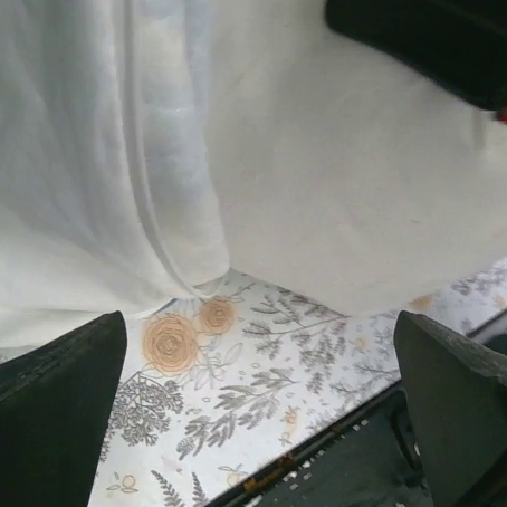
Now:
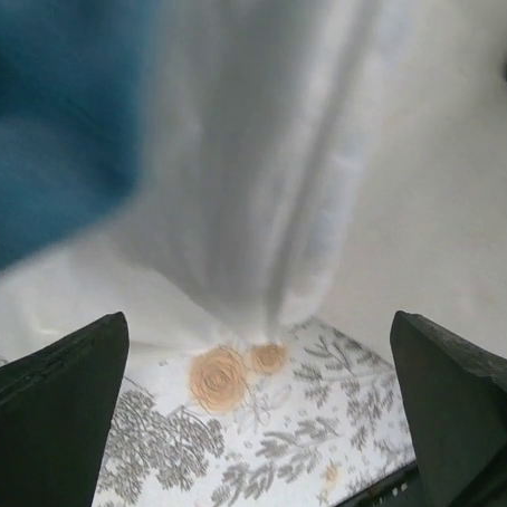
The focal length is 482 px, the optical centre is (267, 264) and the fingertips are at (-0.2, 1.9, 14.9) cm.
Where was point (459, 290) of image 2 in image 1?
[338, 218]
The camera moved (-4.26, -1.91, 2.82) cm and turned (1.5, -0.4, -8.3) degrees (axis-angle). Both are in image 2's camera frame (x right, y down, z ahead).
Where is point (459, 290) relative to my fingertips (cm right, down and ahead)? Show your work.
In image 1: (338, 218)
Lens distortion: small
With the camera's turn undone = (338, 218) rotated by (-1.5, 0.4, 8.3) degrees = (346, 242)
Disparity in x = 346 - 459 = -113 px
Pixels from centre = 346 - 267 = 79 px
Depth = (focal length · move right - pixels from centre · move ahead) / disparity = (482 · (-4.26) - 79 · 2.82) / (-113) = (-2053.32 - 222.78) / (-113) = -2276.1 / (-113) = 20.1 cm
Right of the camera = (x - centre x) · depth / focal length = (459 - 267) · 20.1 / 482 = 8.0 cm
Down from the camera = (y - centre y) · depth / focal length = (290 - 264) · 20.1 / 482 = 1.1 cm
From the fingertips = (right, down, depth) - fingertips = (8.0, 1.1, 20.1) - (-0.2, 1.9, 14.9) = (8.2, -0.8, 5.2) cm
Between the fingers? no
